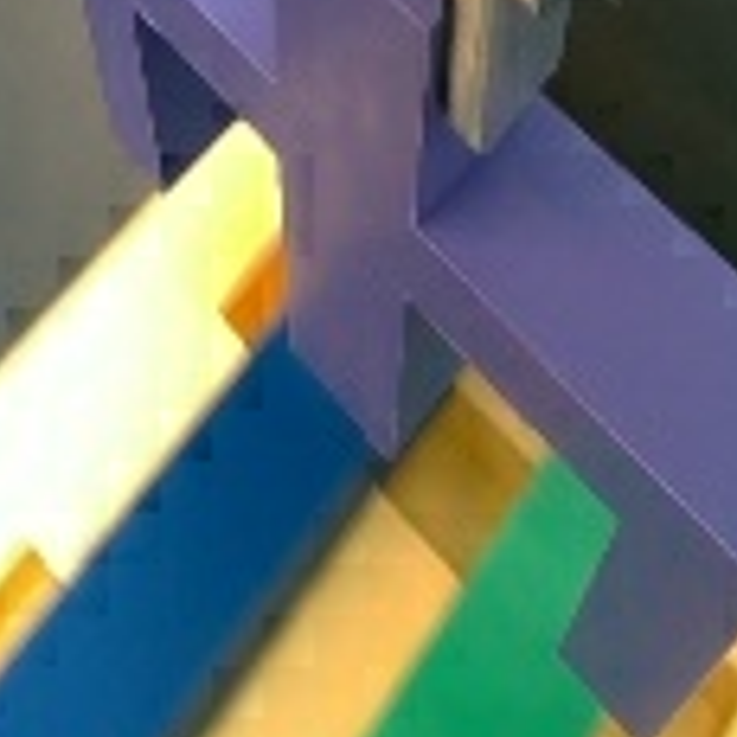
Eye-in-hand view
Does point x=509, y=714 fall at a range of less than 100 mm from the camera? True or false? False.
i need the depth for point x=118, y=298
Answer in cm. Point x=118, y=298 sits about 29.4 cm away.
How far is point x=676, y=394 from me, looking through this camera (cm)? Roughly 15.0 cm.
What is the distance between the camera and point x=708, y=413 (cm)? Roughly 14.9 cm.
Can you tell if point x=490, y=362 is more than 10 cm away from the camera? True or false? True.
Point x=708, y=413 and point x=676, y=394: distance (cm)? My estimate is 0.5 cm.
